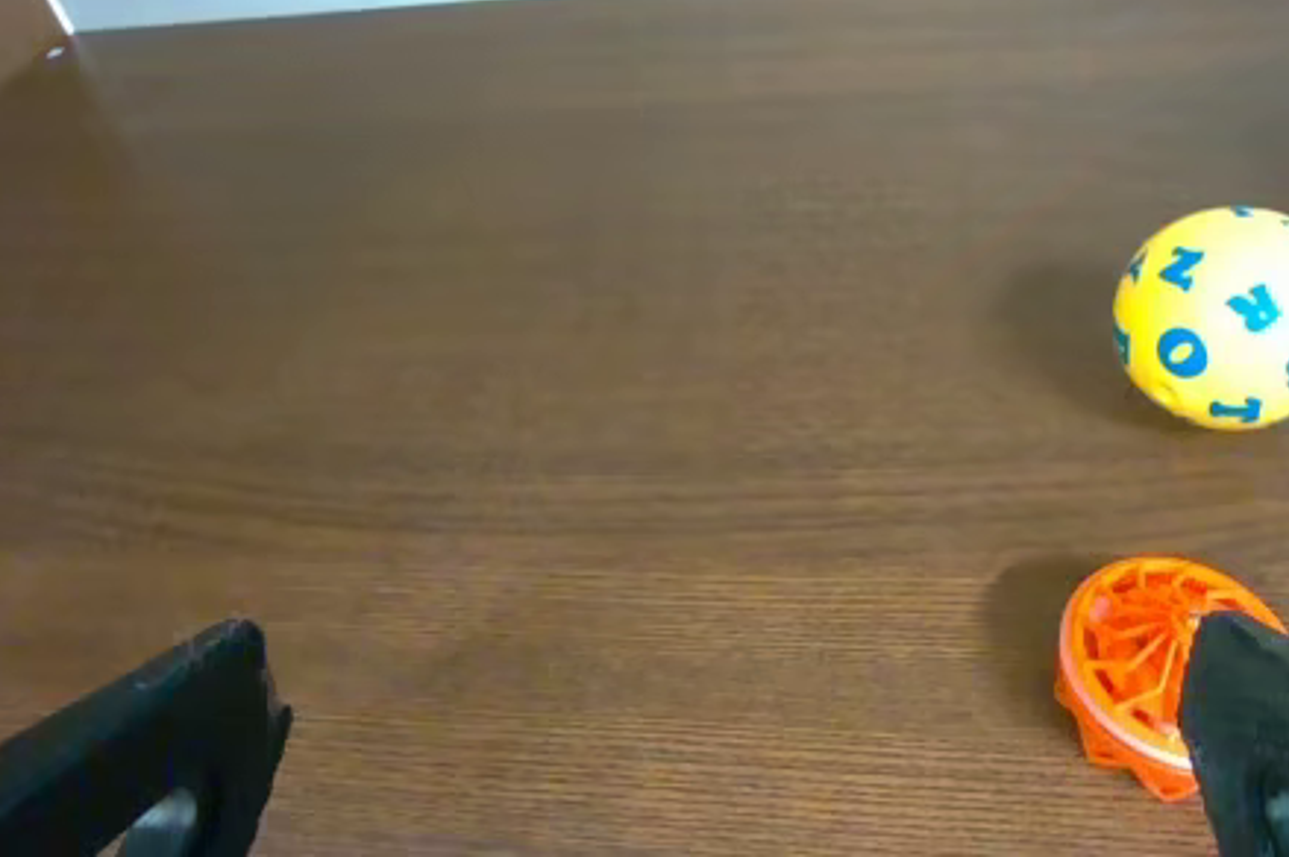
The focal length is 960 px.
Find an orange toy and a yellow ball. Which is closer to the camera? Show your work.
Orange toy: pixel (1137, 606), depth ≈ 22.5 cm
Yellow ball: pixel (1237, 294), depth ≈ 25.3 cm
Comparison: 22.5 < 25.3
Closer to the camera: orange toy
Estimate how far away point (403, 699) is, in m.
0.254
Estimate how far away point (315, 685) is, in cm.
26.0
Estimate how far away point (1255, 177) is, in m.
0.385
